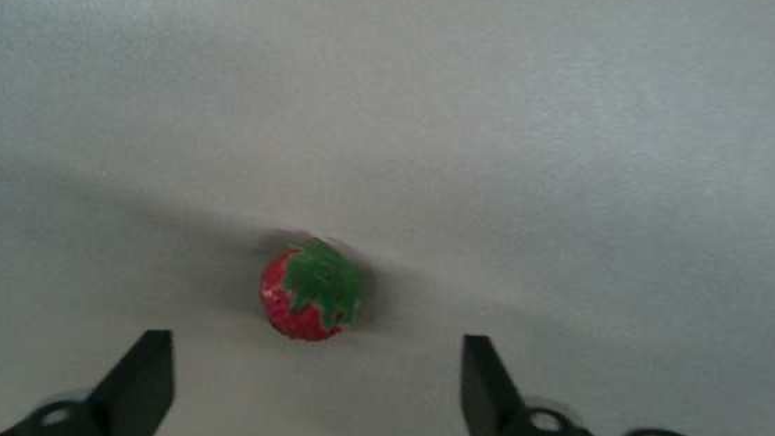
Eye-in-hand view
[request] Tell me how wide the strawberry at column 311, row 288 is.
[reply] 1.2 inches
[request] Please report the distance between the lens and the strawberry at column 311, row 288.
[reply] 6.4 inches
